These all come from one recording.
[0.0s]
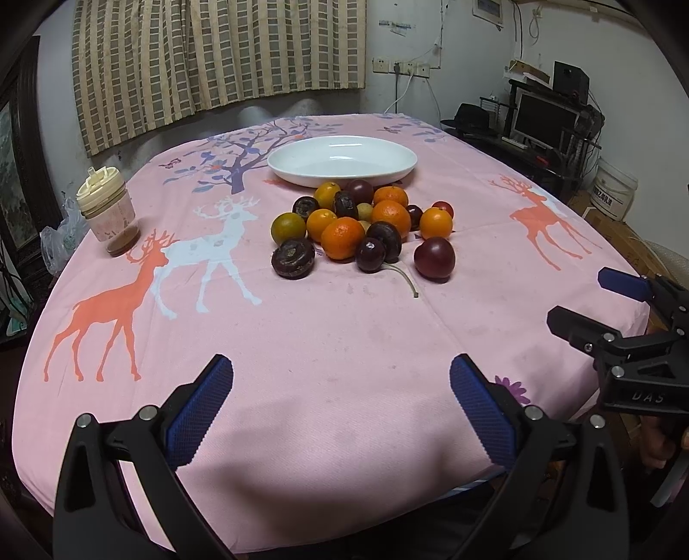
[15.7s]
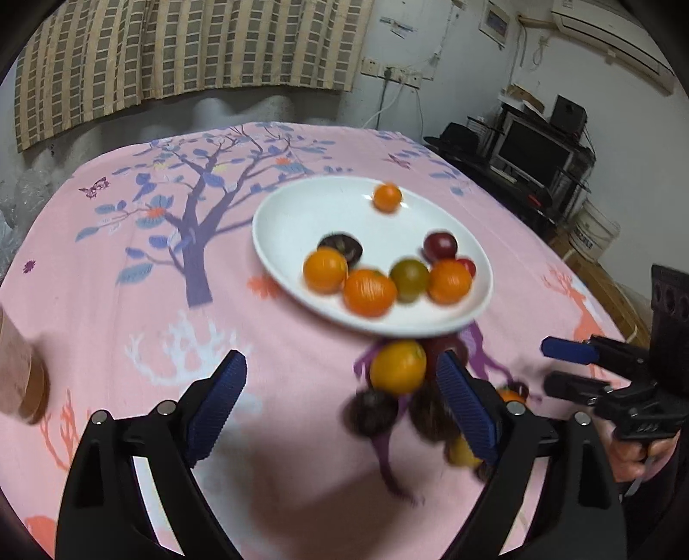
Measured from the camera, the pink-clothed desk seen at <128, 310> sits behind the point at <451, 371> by 80 millimeters.
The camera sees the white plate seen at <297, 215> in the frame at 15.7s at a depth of 300 millimeters.
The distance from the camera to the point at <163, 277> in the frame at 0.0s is 251 millimeters.
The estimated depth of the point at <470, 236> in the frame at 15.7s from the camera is 302 millimeters.
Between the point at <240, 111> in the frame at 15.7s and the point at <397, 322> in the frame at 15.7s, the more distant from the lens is the point at <240, 111> in the frame at 15.7s.
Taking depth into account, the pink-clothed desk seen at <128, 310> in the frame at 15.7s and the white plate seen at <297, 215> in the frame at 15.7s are 210 millimeters apart.
